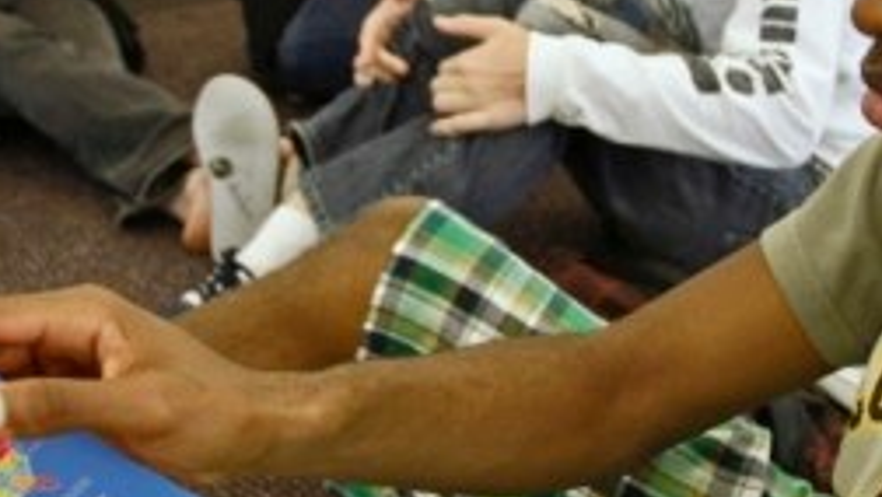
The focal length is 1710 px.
The camera is separated from the blue jeans at pixel (519, 159) by 5.8 ft.
The white sneaker at pixel (236, 159) has a depth from the camera of 6.5 ft.
The camera sees pixel (502, 299) at a depth of 4.0 ft.
From the viewpoint, pixel (764, 40) is farther than pixel (274, 313) by approximately 1.0 ft.
